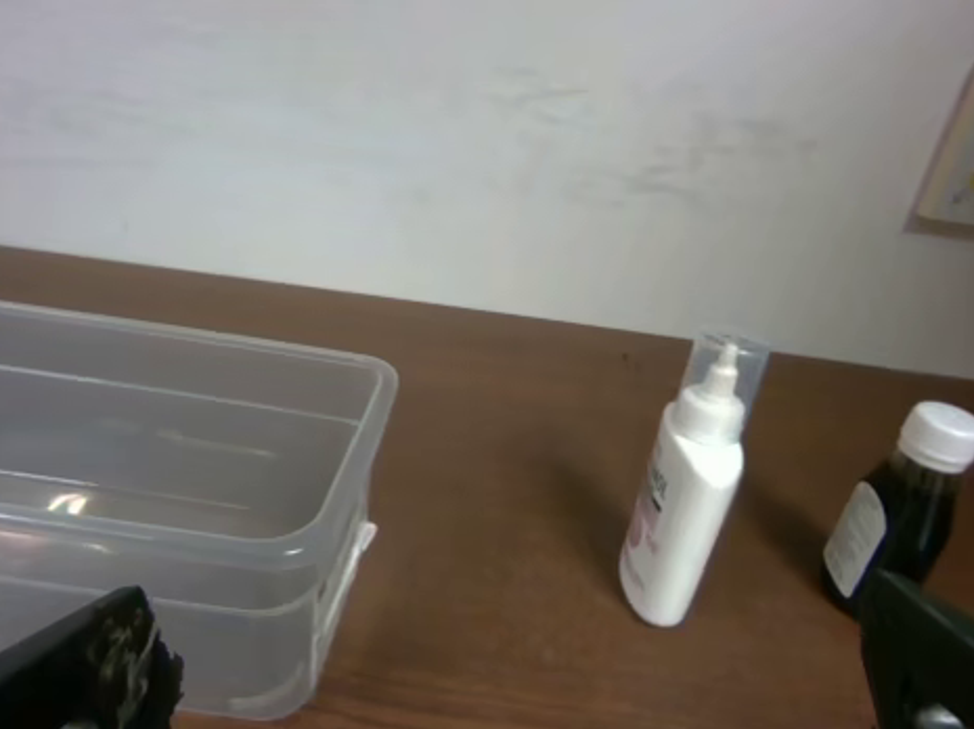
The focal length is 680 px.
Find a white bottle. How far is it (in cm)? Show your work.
Pixel: (694, 470)
Edges: (648, 470), (732, 496)
Size in pixels = √((732 − 648)² + (496 − 470)²) = 88 px
True size ≈ 3.7 cm
Distance from the camera = focal length × true size ÷ size in pixels = 680 × 3.7 ÷ 88 = 28.6 cm
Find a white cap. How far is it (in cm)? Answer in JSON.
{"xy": [941, 438], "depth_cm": 30.0}
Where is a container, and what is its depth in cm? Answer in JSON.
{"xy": [72, 457], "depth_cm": 35.2}
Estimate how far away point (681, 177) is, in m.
0.56
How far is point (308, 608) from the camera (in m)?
0.23
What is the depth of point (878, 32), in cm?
50.0
